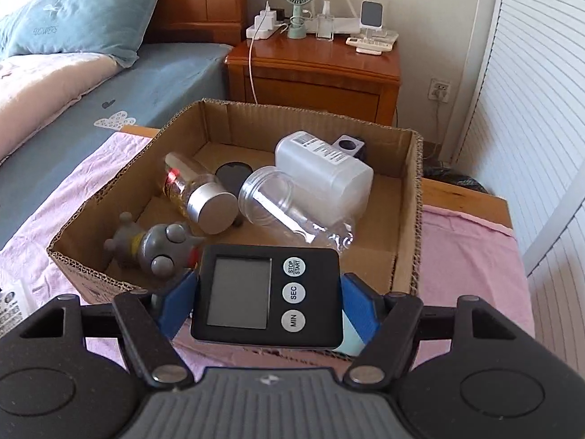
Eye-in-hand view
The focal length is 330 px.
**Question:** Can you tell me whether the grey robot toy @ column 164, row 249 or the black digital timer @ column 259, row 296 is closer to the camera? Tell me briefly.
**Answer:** The black digital timer, it seems.

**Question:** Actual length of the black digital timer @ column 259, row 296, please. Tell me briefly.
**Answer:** Around 5.4 centimetres long.

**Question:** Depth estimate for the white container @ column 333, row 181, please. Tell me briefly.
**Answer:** 26.1 centimetres from the camera.

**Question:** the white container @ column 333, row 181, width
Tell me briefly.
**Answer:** Probably around 5.7 centimetres.

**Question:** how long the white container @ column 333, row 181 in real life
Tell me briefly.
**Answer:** Roughly 9.3 centimetres at its longest.

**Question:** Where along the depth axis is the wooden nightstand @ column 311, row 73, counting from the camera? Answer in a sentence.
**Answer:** Its depth is about 81.8 centimetres.

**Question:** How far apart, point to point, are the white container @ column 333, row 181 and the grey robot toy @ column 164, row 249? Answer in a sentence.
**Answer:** I get 14.1 centimetres.

